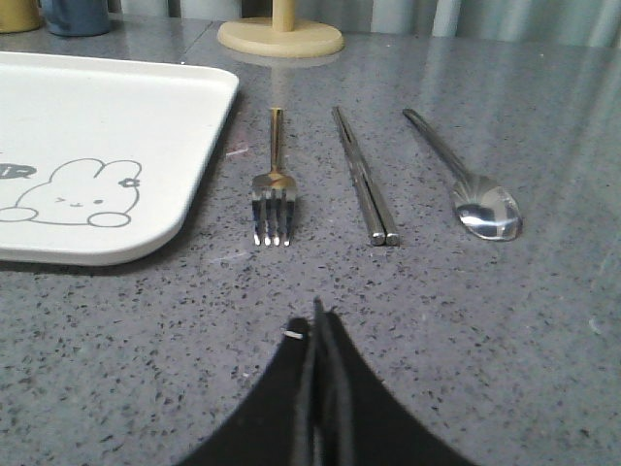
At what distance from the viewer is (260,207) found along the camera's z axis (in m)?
0.246

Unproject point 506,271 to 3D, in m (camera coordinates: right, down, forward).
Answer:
(0.095, 0.024, 0.230)

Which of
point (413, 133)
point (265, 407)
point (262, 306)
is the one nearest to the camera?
point (265, 407)

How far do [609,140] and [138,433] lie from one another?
0.389 metres

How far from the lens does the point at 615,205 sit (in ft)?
0.954

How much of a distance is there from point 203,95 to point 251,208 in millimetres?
176

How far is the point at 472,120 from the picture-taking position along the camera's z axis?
39.4 cm

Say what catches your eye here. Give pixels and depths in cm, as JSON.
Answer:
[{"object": "steel fork", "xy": [273, 185], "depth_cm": 25.7}, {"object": "tray", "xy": [98, 156], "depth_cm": 29.8}, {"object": "spoon", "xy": [466, 179], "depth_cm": 29.3}]

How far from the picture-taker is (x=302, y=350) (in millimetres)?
94

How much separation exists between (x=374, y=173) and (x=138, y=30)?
40.4cm

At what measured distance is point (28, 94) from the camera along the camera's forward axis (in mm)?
373

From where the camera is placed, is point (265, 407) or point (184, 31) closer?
point (265, 407)

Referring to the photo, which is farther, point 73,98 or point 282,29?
point 282,29

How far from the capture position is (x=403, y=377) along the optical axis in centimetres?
17.4

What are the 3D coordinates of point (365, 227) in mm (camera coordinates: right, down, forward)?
(31, 3, 254)

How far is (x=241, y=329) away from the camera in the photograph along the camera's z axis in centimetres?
18.8

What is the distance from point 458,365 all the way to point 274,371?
0.379 ft

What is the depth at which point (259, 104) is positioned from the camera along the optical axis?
39.5 centimetres
